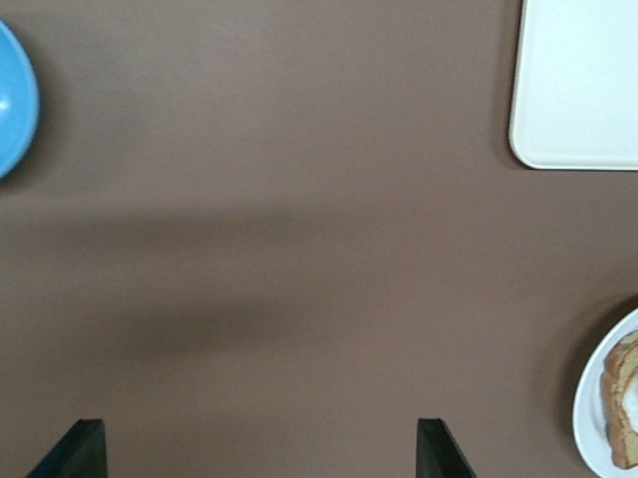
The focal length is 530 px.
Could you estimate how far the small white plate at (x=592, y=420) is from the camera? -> About 22.3 inches.
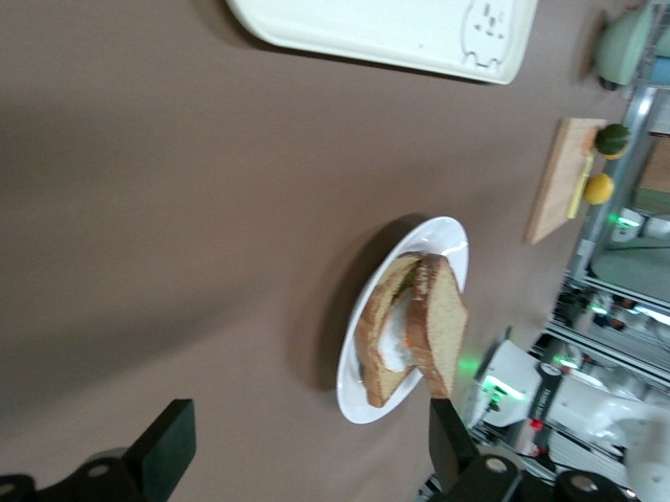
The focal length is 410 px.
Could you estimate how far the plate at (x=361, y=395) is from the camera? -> About 15.9 inches.
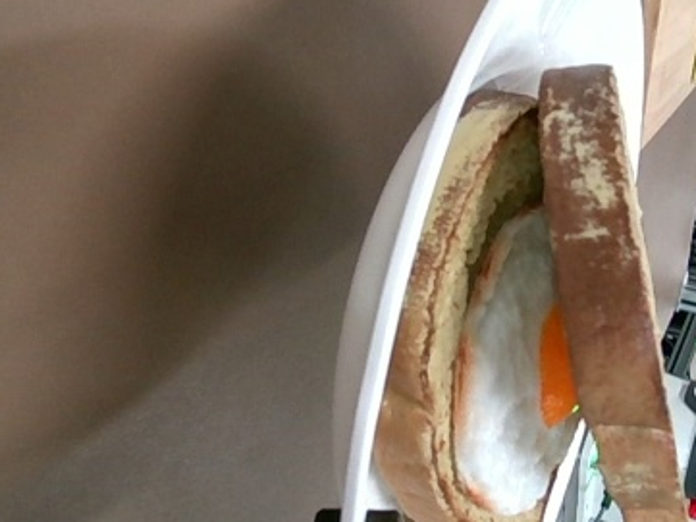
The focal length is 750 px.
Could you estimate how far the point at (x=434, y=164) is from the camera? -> About 5.1 inches.
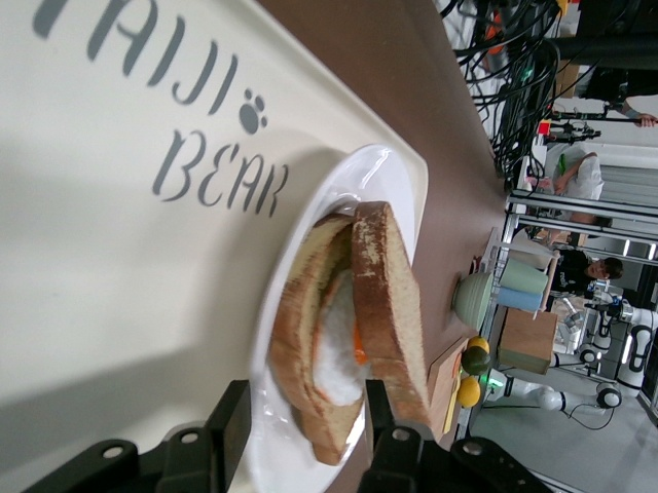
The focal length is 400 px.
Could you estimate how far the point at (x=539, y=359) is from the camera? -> About 108.1 inches.
